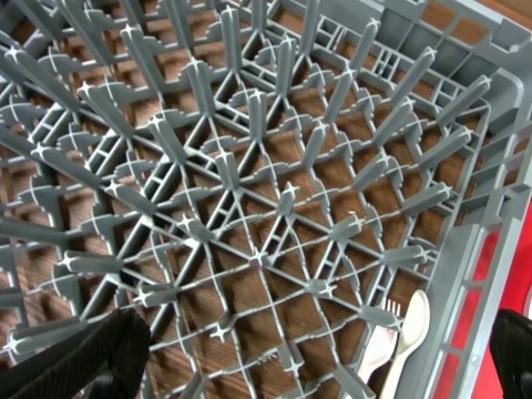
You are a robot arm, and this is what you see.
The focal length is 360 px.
[request] How far away along the pointing direction is the white fork @ (384, 337) from the gripper fingertips? Use millimeters.
[reply] Roughly 154 millimeters
[request] need to line up on the white fork @ (384, 337), how much each way
Use millimeters.
[reply] Right by 55 millimeters / down by 169 millimeters
